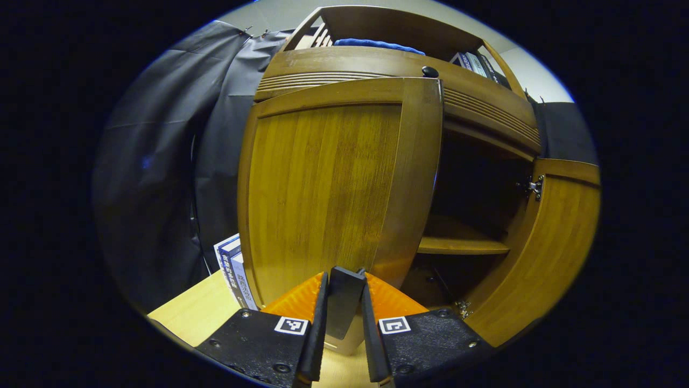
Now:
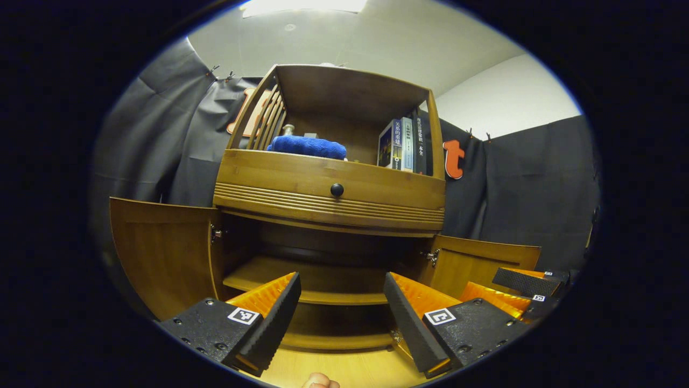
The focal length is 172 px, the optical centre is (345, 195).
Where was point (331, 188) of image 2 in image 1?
[422, 71]
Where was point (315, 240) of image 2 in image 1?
hidden
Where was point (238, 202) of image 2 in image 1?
[290, 90]
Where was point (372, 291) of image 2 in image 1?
[458, 238]
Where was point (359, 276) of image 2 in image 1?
[434, 222]
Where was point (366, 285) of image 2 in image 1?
[448, 232]
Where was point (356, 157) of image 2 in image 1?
hidden
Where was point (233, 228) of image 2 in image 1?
hidden
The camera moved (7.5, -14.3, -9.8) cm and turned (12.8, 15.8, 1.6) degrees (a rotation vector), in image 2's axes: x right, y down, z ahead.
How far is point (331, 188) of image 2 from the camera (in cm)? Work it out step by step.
In image 1: (422, 71)
Lens distortion: too large to triangulate
Depth by eye: about 32.5 cm
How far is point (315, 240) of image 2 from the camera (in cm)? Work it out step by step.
In image 1: hidden, so can't triangulate
Depth by eye: about 64.6 cm
